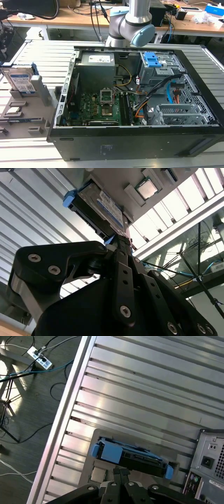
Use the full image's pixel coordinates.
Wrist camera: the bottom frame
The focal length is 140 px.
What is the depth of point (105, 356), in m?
0.363
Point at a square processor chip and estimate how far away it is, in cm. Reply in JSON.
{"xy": [99, 475], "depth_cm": 33.3}
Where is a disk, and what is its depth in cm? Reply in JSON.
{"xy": [131, 457], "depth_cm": 19.9}
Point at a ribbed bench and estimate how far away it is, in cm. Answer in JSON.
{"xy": [150, 385], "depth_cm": 36.2}
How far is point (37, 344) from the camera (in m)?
1.206
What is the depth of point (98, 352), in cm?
36.3
